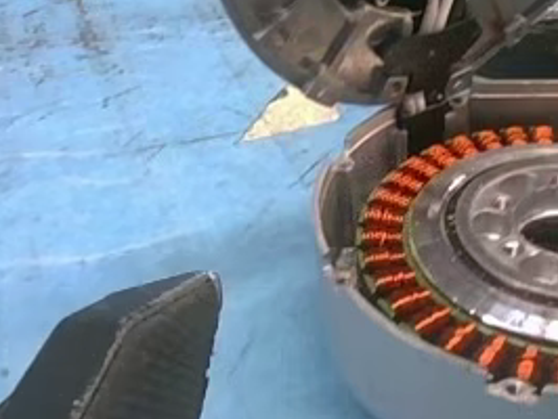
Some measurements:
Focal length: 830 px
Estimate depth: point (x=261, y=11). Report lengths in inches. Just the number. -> 5.6
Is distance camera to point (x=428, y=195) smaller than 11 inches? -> Yes.
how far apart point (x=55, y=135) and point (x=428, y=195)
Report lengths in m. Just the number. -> 0.123
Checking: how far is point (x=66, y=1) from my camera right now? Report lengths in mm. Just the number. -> 316
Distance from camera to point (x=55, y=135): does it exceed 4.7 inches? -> Yes.
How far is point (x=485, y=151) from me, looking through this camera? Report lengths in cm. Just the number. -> 16.6
